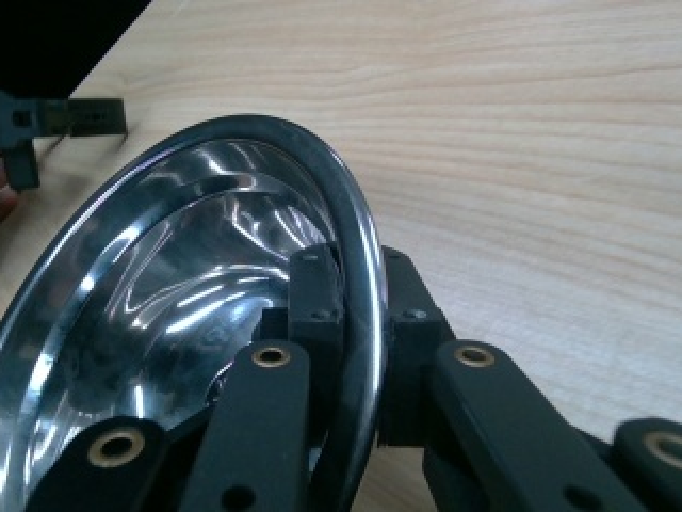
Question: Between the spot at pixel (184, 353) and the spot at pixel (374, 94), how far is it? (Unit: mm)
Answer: 135

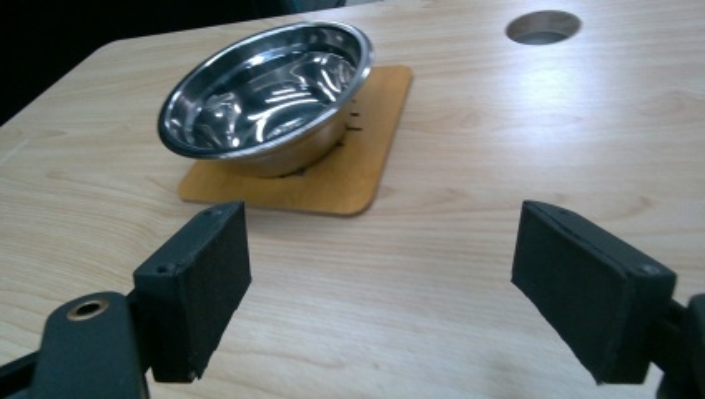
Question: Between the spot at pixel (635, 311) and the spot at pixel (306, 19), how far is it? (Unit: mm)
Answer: 394

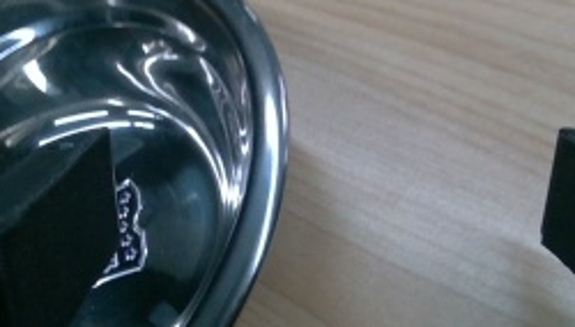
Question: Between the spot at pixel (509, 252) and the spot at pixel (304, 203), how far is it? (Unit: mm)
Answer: 52

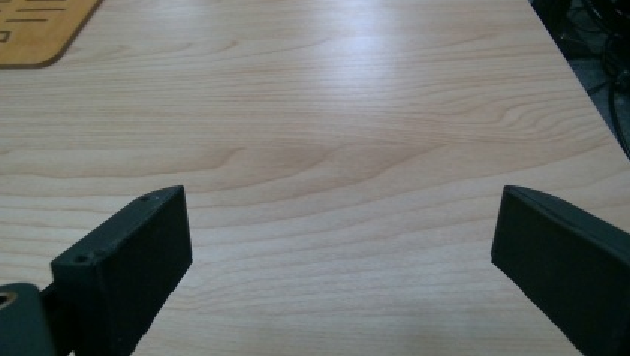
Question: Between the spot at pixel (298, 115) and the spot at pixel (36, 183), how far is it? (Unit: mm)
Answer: 146

